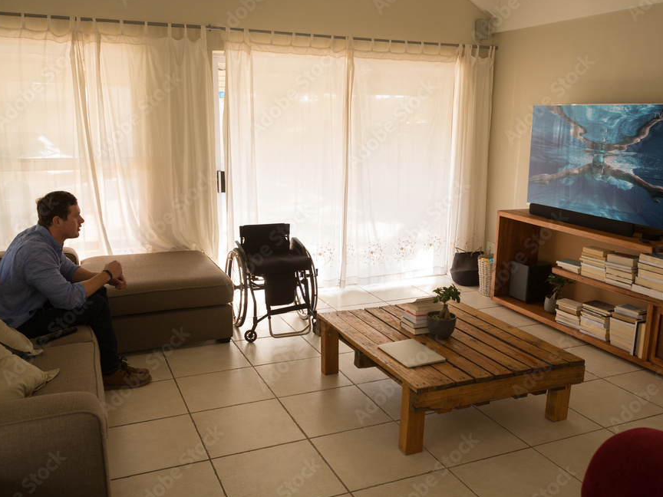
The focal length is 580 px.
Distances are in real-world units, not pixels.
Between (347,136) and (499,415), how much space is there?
274 centimetres

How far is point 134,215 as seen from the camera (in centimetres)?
441

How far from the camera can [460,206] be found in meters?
5.35

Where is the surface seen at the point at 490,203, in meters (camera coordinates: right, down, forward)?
(1.50, -0.42, 5.44)

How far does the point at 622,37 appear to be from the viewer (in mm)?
3961

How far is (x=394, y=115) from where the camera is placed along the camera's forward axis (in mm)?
5009

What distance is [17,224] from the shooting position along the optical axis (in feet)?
13.7

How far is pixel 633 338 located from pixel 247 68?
10.8ft

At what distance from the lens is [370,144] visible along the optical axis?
4.98m

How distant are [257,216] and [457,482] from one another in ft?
9.44

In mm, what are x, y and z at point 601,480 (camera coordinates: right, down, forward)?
(721, 618, 1535)

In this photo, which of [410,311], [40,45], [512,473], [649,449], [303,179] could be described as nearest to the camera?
[649,449]

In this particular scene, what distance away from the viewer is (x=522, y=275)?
4.53 m

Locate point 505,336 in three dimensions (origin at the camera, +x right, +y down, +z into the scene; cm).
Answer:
(93, 47, 308)

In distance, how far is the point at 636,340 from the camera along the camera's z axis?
3530mm

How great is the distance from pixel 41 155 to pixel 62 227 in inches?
56.9

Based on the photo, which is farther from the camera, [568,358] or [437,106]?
[437,106]

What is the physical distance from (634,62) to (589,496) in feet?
10.9

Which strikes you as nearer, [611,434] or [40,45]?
[611,434]

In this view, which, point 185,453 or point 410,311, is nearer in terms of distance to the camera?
point 185,453

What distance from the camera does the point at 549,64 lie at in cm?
463

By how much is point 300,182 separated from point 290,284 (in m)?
1.13

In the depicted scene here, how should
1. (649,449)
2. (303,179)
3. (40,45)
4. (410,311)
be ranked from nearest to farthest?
(649,449) < (410,311) < (40,45) < (303,179)
